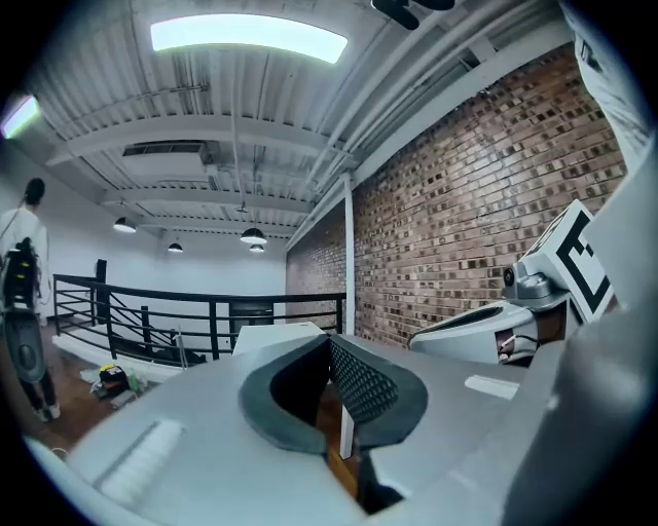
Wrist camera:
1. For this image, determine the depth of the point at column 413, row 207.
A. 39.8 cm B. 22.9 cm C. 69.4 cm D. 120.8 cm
D.
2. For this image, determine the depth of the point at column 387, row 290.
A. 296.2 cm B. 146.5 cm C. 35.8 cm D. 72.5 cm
B.
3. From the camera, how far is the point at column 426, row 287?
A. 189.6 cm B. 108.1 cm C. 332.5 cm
B.
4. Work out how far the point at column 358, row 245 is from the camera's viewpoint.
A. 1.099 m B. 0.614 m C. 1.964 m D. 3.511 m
C.
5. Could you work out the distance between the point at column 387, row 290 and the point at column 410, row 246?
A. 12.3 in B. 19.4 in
B.
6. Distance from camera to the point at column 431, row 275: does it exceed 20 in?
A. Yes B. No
A.
